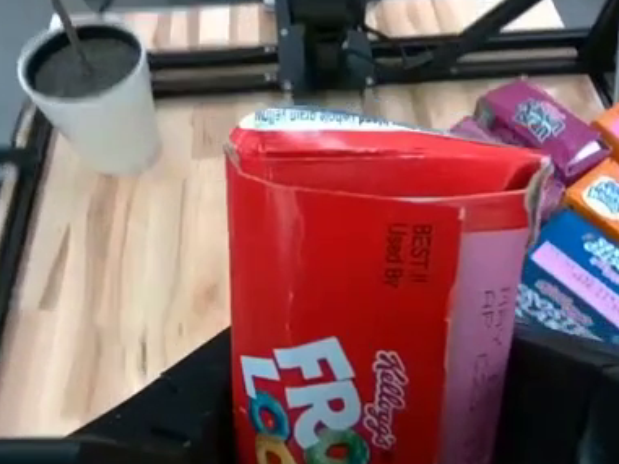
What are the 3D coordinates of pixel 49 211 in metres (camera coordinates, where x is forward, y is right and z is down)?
(0.622, -0.312, -0.024)

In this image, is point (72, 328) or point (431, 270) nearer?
point (431, 270)

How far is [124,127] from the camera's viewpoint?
57.7 cm

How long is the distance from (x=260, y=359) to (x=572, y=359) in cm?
4.0

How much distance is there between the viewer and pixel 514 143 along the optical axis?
333 millimetres

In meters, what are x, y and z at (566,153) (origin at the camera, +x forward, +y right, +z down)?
(0.316, 0.152, -0.047)

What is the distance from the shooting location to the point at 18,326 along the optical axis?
53.9cm

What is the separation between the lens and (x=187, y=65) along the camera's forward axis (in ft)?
2.446

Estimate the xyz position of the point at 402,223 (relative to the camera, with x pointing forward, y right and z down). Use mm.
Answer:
(64, 11, -1)

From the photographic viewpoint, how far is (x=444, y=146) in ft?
0.231

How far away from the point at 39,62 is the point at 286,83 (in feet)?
0.968

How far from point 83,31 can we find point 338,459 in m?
0.641

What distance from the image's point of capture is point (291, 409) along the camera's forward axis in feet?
0.228

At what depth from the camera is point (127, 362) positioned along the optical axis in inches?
20.58

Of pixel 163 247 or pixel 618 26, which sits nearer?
pixel 163 247

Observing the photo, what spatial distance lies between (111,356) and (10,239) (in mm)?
191

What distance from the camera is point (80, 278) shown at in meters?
0.573

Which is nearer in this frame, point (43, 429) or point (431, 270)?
point (431, 270)

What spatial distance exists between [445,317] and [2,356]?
573 mm

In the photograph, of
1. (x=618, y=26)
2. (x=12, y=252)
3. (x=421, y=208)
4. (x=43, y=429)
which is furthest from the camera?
(x=618, y=26)

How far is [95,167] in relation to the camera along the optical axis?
64.2 cm

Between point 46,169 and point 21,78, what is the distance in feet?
0.438

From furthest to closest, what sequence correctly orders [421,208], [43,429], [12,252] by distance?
[12,252] → [43,429] → [421,208]
